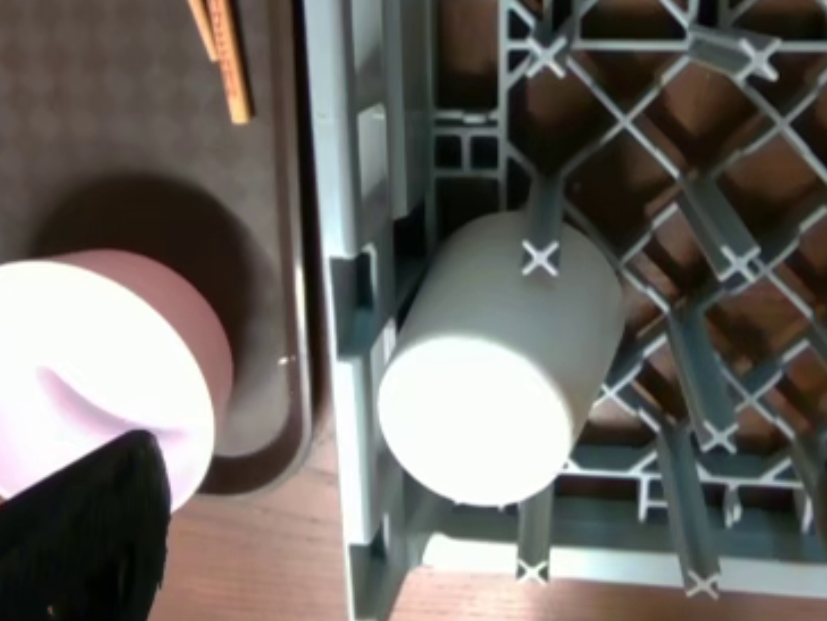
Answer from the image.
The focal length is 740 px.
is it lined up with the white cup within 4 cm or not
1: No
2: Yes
1
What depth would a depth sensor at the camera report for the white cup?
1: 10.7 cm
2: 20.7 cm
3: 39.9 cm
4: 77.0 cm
2
